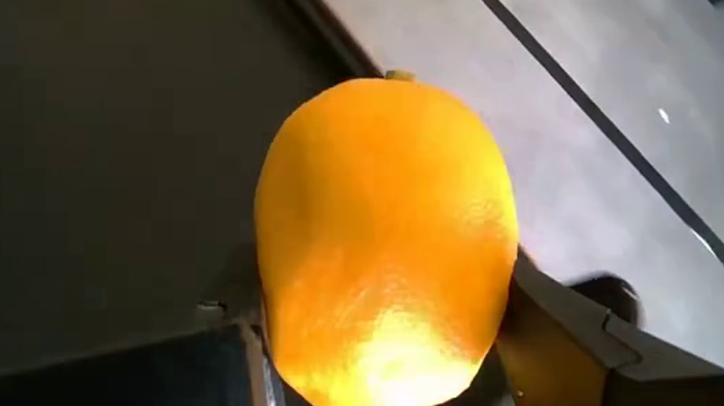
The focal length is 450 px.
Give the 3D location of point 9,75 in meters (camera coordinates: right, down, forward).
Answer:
(-0.219, -0.079, 0.283)

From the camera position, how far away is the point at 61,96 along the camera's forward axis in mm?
286

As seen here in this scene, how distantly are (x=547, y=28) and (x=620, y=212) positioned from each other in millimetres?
789

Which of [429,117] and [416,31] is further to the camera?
[416,31]

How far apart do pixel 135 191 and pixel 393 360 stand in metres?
0.240

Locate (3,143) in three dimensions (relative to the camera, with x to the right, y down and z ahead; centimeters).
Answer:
(-20.9, -3.5, 26.6)

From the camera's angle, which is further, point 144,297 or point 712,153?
point 712,153

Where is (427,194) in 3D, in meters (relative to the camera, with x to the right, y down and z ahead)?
(0.012, -0.001, 0.079)

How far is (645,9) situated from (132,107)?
2.357 m

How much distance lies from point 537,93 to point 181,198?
61.49 inches

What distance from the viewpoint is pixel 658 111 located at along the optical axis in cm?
173.1

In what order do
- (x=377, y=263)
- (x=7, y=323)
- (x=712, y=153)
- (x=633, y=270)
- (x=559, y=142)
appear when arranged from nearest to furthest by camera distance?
(x=377, y=263) → (x=7, y=323) → (x=633, y=270) → (x=559, y=142) → (x=712, y=153)

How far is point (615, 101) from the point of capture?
1.690 metres

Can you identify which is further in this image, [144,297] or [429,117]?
[144,297]

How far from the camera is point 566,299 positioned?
0.075m

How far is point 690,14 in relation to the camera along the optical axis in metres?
2.055

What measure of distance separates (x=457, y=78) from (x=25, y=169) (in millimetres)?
1431

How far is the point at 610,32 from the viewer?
185.5 centimetres

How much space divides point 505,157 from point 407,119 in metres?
1.439

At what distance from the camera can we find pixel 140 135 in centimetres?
28.7

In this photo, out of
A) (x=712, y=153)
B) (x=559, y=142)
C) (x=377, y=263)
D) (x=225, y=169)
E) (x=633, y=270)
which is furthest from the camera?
(x=712, y=153)

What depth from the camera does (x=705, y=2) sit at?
213.1 centimetres

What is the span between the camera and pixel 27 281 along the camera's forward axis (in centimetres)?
24.0
